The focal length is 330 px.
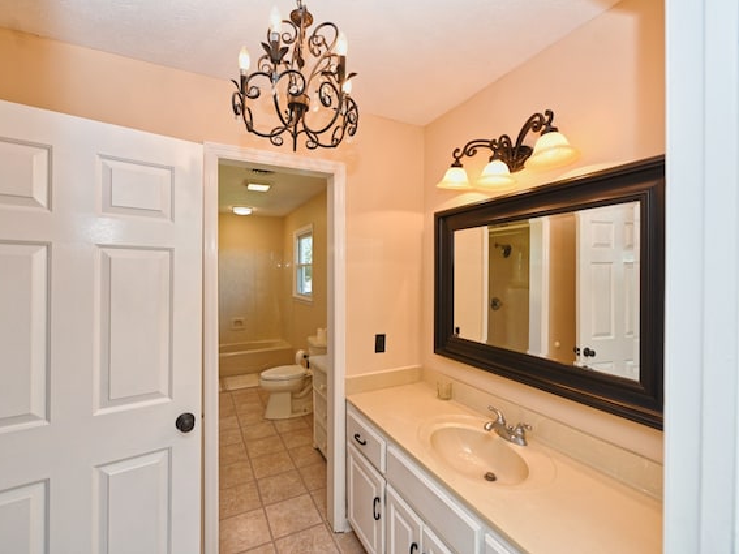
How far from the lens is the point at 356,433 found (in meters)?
1.73

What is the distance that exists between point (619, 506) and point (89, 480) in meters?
1.75

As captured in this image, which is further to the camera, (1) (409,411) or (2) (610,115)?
(1) (409,411)

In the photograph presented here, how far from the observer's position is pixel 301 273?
14.5 feet

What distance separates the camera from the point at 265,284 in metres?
5.16

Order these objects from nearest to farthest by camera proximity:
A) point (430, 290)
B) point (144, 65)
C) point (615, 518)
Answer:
1. point (615, 518)
2. point (144, 65)
3. point (430, 290)

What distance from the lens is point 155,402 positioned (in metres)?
1.23

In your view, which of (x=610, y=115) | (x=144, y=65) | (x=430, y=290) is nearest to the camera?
(x=610, y=115)

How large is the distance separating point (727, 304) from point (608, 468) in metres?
1.11

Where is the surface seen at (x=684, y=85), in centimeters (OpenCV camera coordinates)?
(39, -24, 41)

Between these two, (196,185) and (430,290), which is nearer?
(196,185)

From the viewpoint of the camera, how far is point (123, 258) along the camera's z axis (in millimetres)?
1171

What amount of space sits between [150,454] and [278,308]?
13.4ft

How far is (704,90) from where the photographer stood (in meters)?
0.39

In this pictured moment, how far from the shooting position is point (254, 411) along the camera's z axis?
11.3 ft

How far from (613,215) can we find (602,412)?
0.71 m

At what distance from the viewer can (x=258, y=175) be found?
10.1 feet

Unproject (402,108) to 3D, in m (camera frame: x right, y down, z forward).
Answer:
(0.18, -0.98, 1.90)

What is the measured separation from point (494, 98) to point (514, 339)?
1182mm

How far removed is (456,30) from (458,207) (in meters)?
0.79

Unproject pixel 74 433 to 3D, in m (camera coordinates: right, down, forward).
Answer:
(-1.00, 0.53, 1.08)

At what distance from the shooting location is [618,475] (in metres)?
1.14

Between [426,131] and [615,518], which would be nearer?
[615,518]
